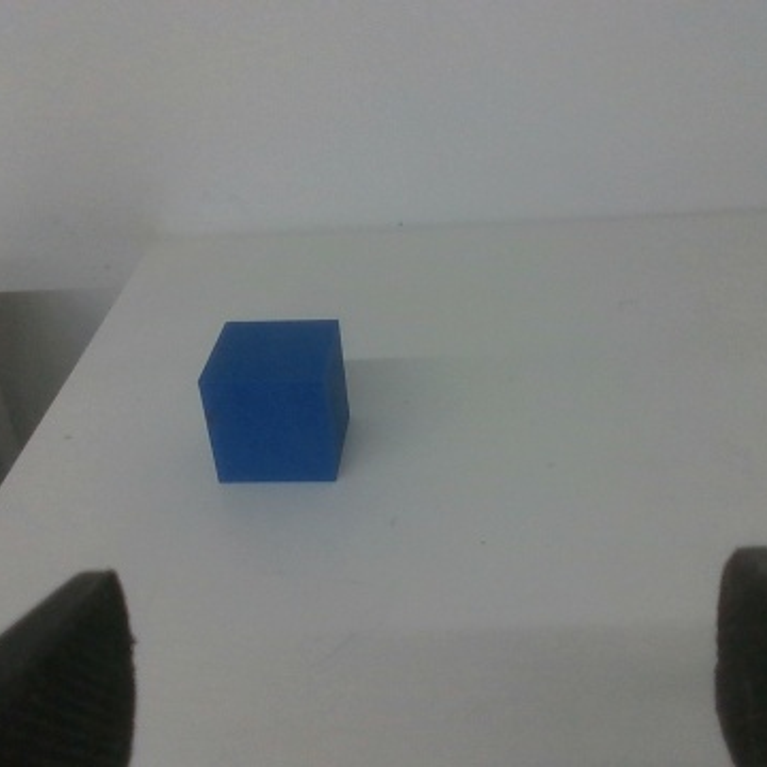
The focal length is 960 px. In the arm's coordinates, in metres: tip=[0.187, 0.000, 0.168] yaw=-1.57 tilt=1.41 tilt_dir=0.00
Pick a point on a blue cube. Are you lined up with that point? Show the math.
Blue cube: pixel (271, 380)
Where the gripper would land if it went straight down: below the picture
Gap right in the picture ~ -0.056 m
Gap up in the picture ~ 0.227 m
Picture right, in the arm's axes = (cos(yaw), sin(yaw)) = (cos(-1.57), sin(-1.57)) = (0.001, -1.000)
Picture up, in the arm's axes = (-sin(yaw), cos(yaw)) = (1.000, 0.001)
Move = gap right * picture right + gap up * picture up = -0.056 * (0.001, -1.000) + 0.227 * (1.000, 0.001) = (0.227, 0.056) m
Goal = tip + move = (0.187, 0.000) + (0.227, 0.056) = (0.414, 0.056) m
Length of the move = sqrt(0.227**2 + 0.056**2) = 0.234 m
Lined up (within 0.02 m)? 0.234 >= 0.02, so no
